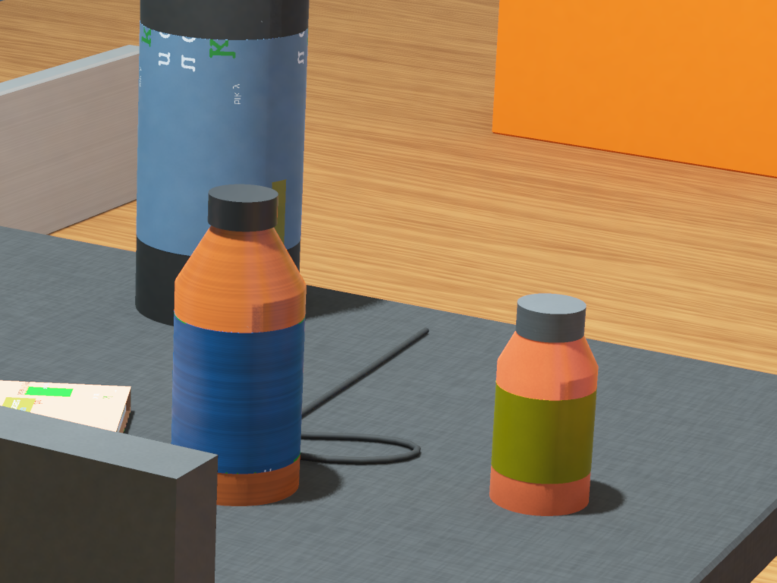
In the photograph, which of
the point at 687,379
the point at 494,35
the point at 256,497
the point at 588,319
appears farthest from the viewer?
the point at 494,35

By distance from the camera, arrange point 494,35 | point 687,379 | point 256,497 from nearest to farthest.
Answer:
point 256,497, point 687,379, point 494,35

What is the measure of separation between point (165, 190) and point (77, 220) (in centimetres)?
248.6

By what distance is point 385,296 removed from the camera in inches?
138.99

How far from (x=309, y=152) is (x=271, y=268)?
319.2cm

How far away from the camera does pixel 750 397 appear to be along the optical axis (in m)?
1.292

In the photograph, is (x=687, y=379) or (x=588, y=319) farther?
(x=588, y=319)

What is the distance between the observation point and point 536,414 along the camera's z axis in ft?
3.654

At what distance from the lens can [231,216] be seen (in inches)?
43.24

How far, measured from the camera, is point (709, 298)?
3588 mm

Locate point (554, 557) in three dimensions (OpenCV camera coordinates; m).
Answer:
(0.069, 0.111, 1.083)

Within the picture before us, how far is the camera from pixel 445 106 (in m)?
4.662

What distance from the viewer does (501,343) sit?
135.7cm

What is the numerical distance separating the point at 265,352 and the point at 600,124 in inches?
130.43

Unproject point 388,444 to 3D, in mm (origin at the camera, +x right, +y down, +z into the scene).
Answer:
(0, 71, 1204)

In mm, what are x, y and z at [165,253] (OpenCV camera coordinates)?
(-117, -20, 1352)

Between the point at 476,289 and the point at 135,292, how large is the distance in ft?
7.233

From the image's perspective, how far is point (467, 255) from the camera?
374.2 cm

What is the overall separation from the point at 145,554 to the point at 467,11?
496.4cm

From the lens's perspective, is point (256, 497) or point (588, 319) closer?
point (256, 497)

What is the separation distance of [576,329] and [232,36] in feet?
0.959

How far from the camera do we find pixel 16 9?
5.350 m

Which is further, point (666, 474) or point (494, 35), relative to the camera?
point (494, 35)
